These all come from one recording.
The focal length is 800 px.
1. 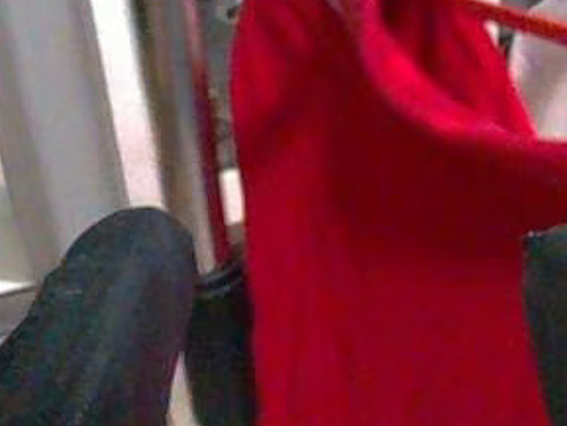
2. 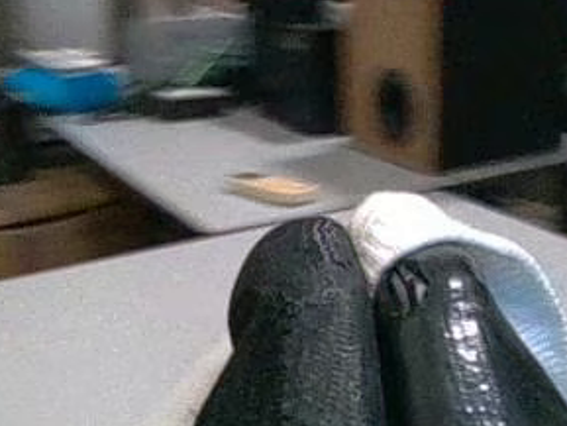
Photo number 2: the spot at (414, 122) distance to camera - 1078 mm.
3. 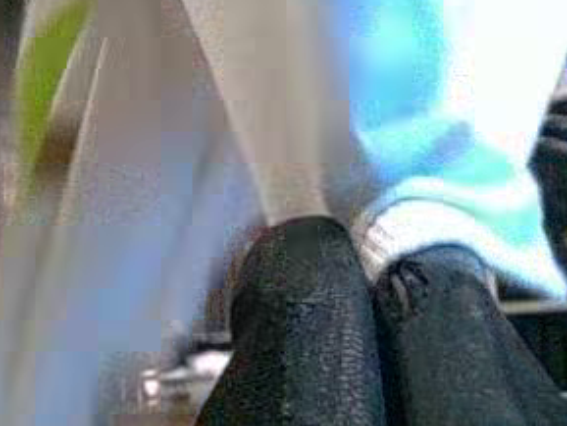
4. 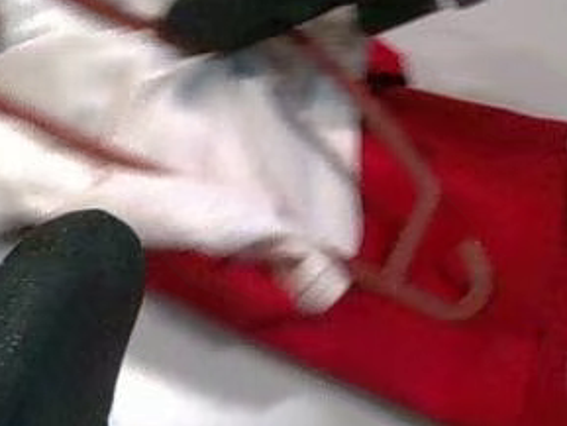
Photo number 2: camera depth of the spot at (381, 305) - 81 mm.
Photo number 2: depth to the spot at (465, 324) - 72 mm.
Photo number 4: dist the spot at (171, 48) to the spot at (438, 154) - 120 mm.
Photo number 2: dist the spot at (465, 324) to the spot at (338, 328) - 12 mm.
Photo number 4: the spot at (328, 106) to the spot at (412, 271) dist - 82 mm.
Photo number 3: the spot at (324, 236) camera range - 81 mm.
